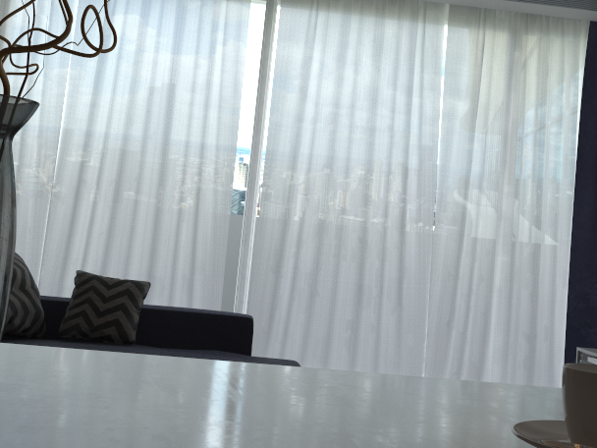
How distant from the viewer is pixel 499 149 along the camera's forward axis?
5.60 metres

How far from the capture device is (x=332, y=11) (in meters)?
5.56

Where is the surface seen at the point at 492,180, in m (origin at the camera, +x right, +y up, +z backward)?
(1.26, 0.28, -5.63)

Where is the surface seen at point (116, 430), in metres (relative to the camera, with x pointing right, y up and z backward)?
(-0.17, -0.19, -0.84)

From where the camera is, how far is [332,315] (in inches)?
216

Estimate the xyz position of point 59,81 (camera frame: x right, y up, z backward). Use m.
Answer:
(-1.51, 0.90, -5.42)

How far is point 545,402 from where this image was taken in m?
1.23

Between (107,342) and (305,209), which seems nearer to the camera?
(107,342)

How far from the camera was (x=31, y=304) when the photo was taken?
180 inches

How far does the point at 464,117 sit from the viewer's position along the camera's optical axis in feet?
18.4

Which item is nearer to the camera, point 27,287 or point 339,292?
point 27,287

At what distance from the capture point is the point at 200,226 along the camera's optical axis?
549 centimetres

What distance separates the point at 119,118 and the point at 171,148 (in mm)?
393

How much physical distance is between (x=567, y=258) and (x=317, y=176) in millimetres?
1695

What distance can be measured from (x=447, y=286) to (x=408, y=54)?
4.92 feet

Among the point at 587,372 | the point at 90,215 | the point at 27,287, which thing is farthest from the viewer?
the point at 90,215

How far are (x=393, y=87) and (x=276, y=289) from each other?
1.48 metres

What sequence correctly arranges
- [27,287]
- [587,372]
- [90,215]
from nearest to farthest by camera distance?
[587,372] < [27,287] < [90,215]

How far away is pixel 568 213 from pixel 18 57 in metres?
3.66

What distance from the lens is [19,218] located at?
5.40m

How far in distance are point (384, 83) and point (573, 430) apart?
4839 millimetres

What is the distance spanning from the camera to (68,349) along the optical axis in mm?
1307

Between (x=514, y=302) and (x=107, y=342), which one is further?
(x=514, y=302)
